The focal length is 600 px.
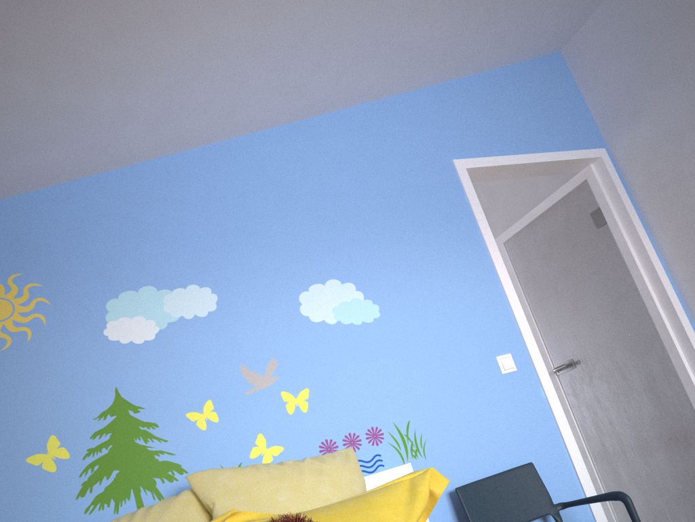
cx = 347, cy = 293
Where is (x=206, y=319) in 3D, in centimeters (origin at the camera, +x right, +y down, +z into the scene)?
(-53, 9, 228)

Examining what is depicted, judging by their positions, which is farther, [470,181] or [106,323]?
[470,181]

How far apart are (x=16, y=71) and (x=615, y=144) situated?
117 inches

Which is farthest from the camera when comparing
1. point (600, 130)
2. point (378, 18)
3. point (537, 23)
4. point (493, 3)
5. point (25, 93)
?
point (600, 130)

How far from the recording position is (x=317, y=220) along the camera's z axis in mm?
2608

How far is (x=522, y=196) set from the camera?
4.13 metres

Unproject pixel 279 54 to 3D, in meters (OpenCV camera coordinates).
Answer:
(-0.26, -0.90, 2.27)

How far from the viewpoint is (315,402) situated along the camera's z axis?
7.51 feet

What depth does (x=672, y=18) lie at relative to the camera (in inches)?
117

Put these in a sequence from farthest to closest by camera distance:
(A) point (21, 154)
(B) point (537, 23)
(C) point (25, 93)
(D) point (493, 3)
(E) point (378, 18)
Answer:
(B) point (537, 23) > (D) point (493, 3) > (E) point (378, 18) > (A) point (21, 154) > (C) point (25, 93)

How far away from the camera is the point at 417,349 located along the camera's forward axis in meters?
2.52

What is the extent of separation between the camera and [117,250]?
227 centimetres

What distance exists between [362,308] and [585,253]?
1.71 meters

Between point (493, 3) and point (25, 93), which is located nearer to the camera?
point (25, 93)

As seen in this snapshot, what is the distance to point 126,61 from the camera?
1.90m

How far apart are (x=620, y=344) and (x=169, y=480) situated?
2572 millimetres

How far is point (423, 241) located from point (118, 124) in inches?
53.7

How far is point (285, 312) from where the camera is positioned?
7.85 feet

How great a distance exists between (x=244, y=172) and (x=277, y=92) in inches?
14.2

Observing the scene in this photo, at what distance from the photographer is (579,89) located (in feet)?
11.6

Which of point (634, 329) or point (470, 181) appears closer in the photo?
point (470, 181)

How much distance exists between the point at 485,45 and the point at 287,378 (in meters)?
1.99

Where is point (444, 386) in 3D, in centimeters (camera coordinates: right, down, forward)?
(41, 38, 250)
